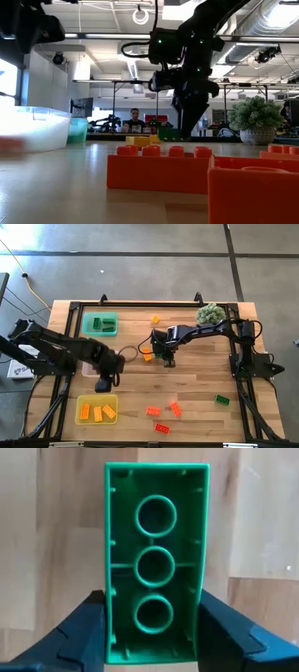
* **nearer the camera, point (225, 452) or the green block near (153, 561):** green block near (153, 561)
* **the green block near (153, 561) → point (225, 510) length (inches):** 2
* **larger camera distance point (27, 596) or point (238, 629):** point (27, 596)
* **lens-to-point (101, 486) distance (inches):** 5
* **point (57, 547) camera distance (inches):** 5
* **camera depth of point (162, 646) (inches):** 4
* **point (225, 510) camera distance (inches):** 5
